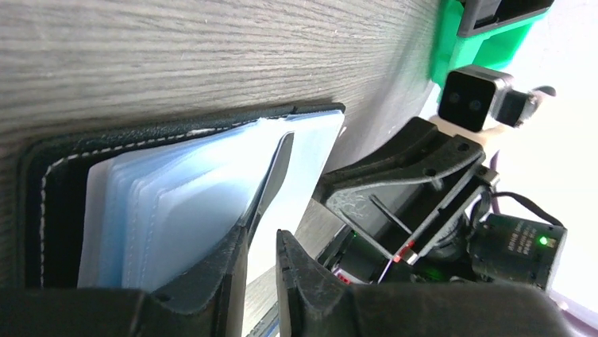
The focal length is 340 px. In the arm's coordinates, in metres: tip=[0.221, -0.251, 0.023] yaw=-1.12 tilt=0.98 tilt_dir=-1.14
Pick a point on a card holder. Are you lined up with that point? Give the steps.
Card holder: at (58, 159)
Going straight down, the gripper lands at: (256, 232)
Error right in the image ≈ -0.051 m
Error up in the image ≈ 0.086 m
Image right, in the arm's axes = (cos(yaw), sin(yaw)) = (cos(-1.12), sin(-1.12)) = (0.436, -0.900)
Image up, in the arm's axes = (-sin(yaw), cos(yaw)) = (0.900, 0.436)
Move = error right * image right + error up * image up = -0.051 * (0.436, -0.900) + 0.086 * (0.900, 0.436) = (0.055, 0.083) m
Goal = tip + move = (0.221, -0.251) + (0.055, 0.083) = (0.276, -0.168) m
Length of the move = sqrt(0.055^2 + 0.083^2) = 0.100 m
Lined up (within 0.02 m)? 0.100 >= 0.02, so no
